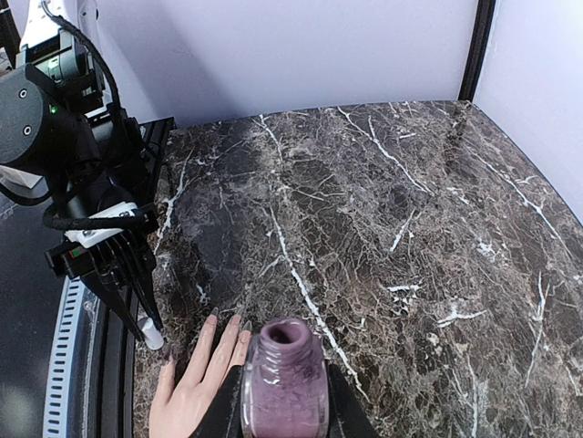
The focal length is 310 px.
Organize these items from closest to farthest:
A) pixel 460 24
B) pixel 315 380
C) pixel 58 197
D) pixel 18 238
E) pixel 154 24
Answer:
pixel 315 380 < pixel 58 197 < pixel 18 238 < pixel 154 24 < pixel 460 24

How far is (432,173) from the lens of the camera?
1.538 ft

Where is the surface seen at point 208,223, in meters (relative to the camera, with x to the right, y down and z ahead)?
(-0.105, 0.005, 0.427)

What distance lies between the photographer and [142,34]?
486 mm

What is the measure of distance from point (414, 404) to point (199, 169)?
0.459m

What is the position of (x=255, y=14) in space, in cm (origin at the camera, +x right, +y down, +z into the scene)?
(-5.2, -38.8, 50.3)

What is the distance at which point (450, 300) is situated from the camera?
0.324 m

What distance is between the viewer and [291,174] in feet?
1.581

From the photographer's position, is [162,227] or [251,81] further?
[251,81]

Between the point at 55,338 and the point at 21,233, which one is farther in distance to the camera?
the point at 21,233

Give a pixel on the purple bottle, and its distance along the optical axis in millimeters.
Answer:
[284,379], 66 millimeters

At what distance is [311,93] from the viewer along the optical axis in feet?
2.137

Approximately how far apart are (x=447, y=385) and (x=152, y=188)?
1.632ft

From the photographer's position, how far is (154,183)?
1.609ft

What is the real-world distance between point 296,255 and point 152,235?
8.09 inches

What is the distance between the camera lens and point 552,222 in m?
0.384

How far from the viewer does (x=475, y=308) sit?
0.312m

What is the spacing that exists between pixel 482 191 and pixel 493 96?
34.3cm
